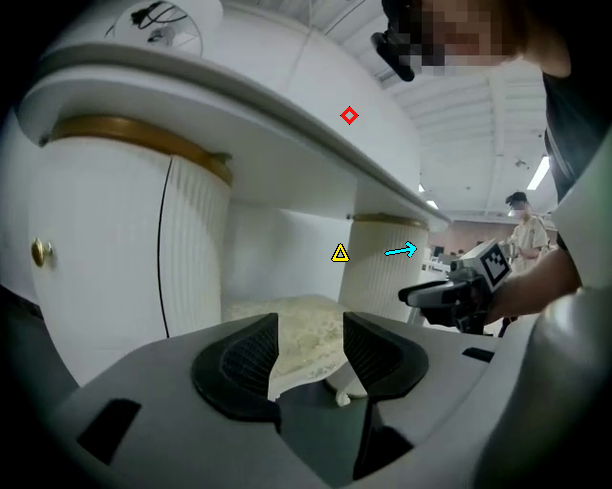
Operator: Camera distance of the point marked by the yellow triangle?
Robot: roughly 925 millimeters
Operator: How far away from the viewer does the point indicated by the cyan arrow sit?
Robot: roughly 377 millimeters
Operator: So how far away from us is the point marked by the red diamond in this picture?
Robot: roughly 840 millimeters
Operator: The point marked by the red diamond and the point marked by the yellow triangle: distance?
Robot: roughly 1032 millimeters
